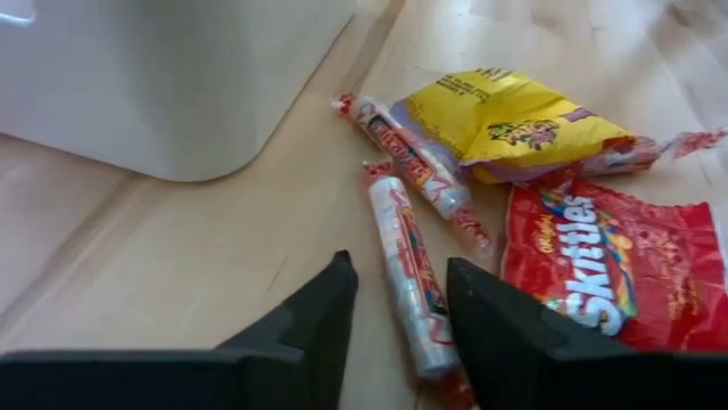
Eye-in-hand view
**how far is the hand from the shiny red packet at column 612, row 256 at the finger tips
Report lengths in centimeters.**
Approx. 6.9 centimetres

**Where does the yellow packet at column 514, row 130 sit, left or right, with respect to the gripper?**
Right

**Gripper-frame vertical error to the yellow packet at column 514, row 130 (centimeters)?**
Up by 3.7 centimetres

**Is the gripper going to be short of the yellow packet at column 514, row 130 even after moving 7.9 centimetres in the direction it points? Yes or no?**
No

